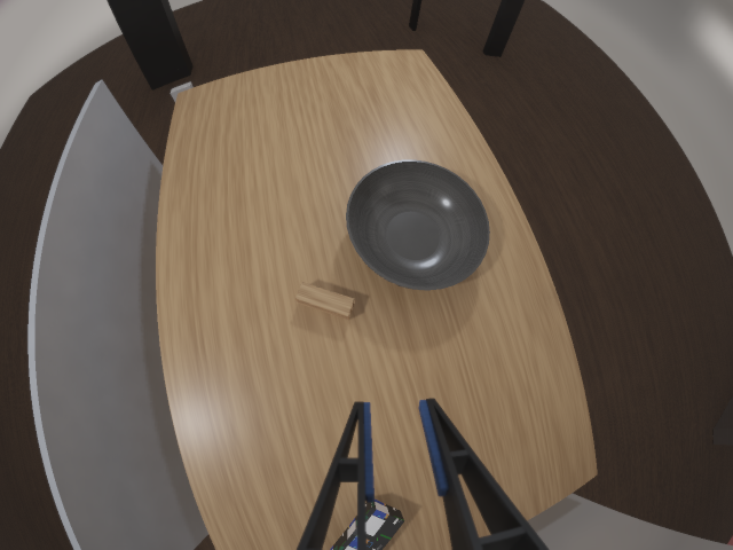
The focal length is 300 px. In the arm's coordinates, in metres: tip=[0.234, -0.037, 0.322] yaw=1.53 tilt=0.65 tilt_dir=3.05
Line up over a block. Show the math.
Block: at (325, 300)
Where the gripper would land if it went straight down: (361, 379)
Gap right in the picture ≈ -0.040 m
Gap up in the picture ≈ 0.088 m
Picture right, in the arm's axes = (cos(yaw), sin(yaw)) = (cos(1.53), sin(1.53)) = (0.041, 0.999)
Picture up, in the arm's axes = (-sin(yaw), cos(yaw)) = (-0.999, 0.041)
Move = gap right · picture right + gap up · picture up = -0.040 · (0.041, 0.999) + 0.088 · (-0.999, 0.041) = (-0.090, -0.036) m
New position = tip + move = (0.234, -0.037) + (-0.090, -0.036) = (0.144, -0.073) m
Distance to move = √((-0.090)² + (-0.036)²) = 0.097 m
Already lined up (within 0.02 m)? 0.097 ≥ 0.02, so no
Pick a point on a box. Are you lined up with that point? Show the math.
Box: at (377, 527)
Where the gripper would land if it went straight down: (361, 379)
Gap right in the picture ≈ 0.013 m
Gap up in the picture ≈ -0.174 m
Picture right, in the arm's axes = (cos(yaw), sin(yaw)) = (cos(1.53), sin(1.53)) = (0.041, 0.999)
Picture up, in the arm's axes = (-sin(yaw), cos(yaw)) = (-0.999, 0.041)
Move = gap right · picture right + gap up · picture up = 0.013 · (0.041, 0.999) + (-0.174) · (-0.999, 0.041) = (0.174, 0.006) m
New position = tip + move = (0.234, -0.037) + (0.174, 0.006) = (0.408, -0.031) m
Distance to move = √(0.174² + 0.006²) = 0.174 m
Lined up (within 0.02 m)? 0.174 ≥ 0.02, so no
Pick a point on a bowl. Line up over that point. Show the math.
Bowl: at (417, 225)
Where the gripper would land if it went straight down: (361, 379)
Gap right in the picture ≈ 0.075 m
Gap up in the picture ≈ 0.195 m
Picture right, in the arm's axes = (cos(yaw), sin(yaw)) = (cos(1.53), sin(1.53)) = (0.041, 0.999)
Picture up, in the arm's axes = (-sin(yaw), cos(yaw)) = (-0.999, 0.041)
Move = gap right · picture right + gap up · picture up = 0.075 · (0.041, 0.999) + 0.195 · (-0.999, 0.041) = (-0.192, 0.083) m
New position = tip + move = (0.234, -0.037) + (-0.192, 0.083) = (0.042, 0.046) m
Distance to move = √((-0.192)² + 0.083²) = 0.209 m
Already lined up (within 0.02 m)? 0.209 ≥ 0.02, so no
